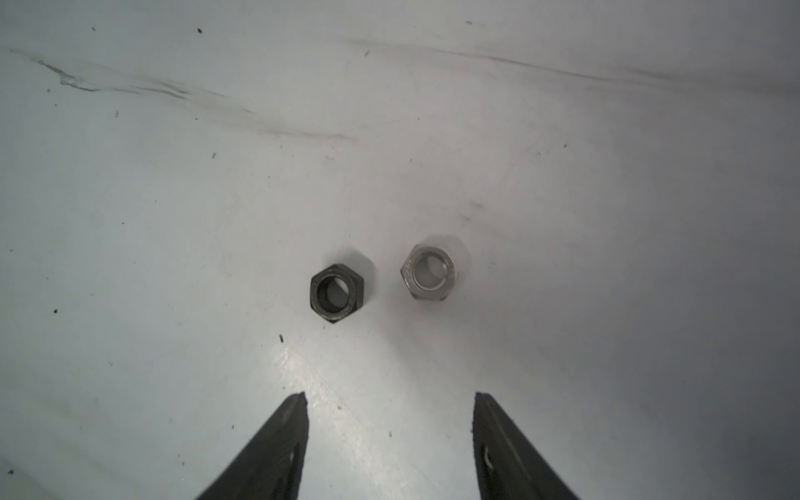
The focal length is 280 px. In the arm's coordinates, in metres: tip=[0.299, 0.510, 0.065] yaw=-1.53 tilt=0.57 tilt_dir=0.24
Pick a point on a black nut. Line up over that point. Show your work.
Black nut: at (340, 271)
Spot straight below the gripper: (406, 371)
Offset right in the picture ~ -0.030 m
Offset up in the picture ~ 0.044 m
Picture right, in the arm's axes = (cos(yaw), sin(yaw)) = (cos(-1.53), sin(-1.53)) = (0.041, -0.999)
Picture up, in the arm's axes = (-sin(yaw), cos(yaw)) = (0.999, 0.041)
Move = offset right * picture right + offset up * picture up = -0.030 * (0.041, -0.999) + 0.044 * (0.999, 0.041) = (0.043, 0.032) m
New position = tip + move = (0.299, 0.510) + (0.043, 0.032) = (0.342, 0.542) m
Length of the move = sqrt(0.043**2 + 0.032**2) = 0.054 m
Lined up already (within 0.02 m)? 0.054 >= 0.02, so no
